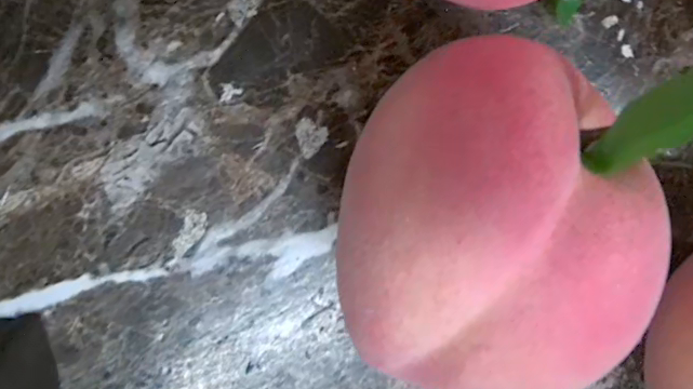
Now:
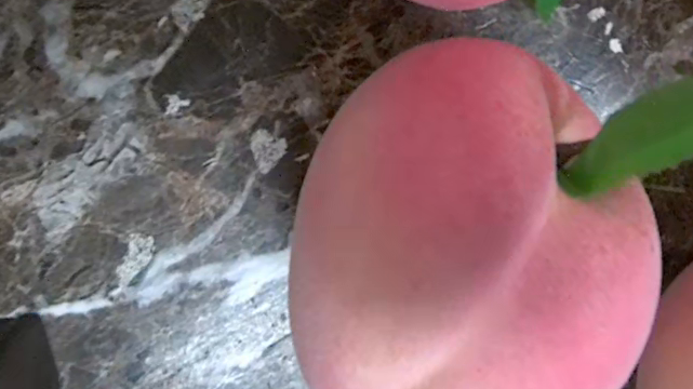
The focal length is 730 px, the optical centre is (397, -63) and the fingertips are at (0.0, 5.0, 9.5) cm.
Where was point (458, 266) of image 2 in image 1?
[496, 228]
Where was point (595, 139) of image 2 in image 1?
[611, 128]
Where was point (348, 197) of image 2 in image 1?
[396, 168]
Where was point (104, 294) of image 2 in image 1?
[161, 264]
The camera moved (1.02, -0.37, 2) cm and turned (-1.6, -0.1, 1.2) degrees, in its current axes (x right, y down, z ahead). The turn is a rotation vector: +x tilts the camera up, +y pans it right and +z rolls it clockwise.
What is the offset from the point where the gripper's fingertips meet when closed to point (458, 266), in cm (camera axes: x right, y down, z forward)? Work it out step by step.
In image 1: (496, 228)
Lens distortion: small
Without the rotation = (496, 228) rotated by (1.6, 0.1, -1.2) degrees = (502, 203)
Disparity in y = 203 - 266 = -63 px
Pixels from centre = 203 - (-63) = 266 px
Depth = (focal length * move down - pixels from centre * move ahead) / disparity = (730 * (-0.37) - 266 * 2) / (-63) = (-270.1 - 532) / (-63) = -802.1 / (-63) = 12.7 cm
Right of the camera ≈ 1.1 cm
Down from the camera ≈ 5.4 cm
Offset = (right, down, depth) - fingertips = (1.1, 5.4, 12.7) - (0.0, 5.0, 9.5) = (1.1, 0.4, 3.2) cm
Would the fingertips close on that exact spot? no
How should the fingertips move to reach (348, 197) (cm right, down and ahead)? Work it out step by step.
In image 1: (396, 168)
Lens distortion: small
Without the rotation = (396, 168) rotated by (1.6, 0.1, -1.2) degrees = (402, 146)
Disparity in x = 402 - 348 = 54 px
Pixels from centre = 402 - 397 = 5 px
Depth = (focal length * move right - pixels from centre * move ahead) / disparity = (730 * 1.02 - 5 * 2) / 54 = (744.6 - 10) / 54 = 734.6 / 54 = 13.6 cm
Right of the camera ≈ -0.9 cm
Down from the camera ≈ 4.5 cm
Offset = (right, down, depth) - fingertips = (-0.9, 4.5, 13.6) - (0.0, 5.0, 9.5) = (-0.9, -0.5, 4.1) cm
Would the fingertips close on that exact spot? no
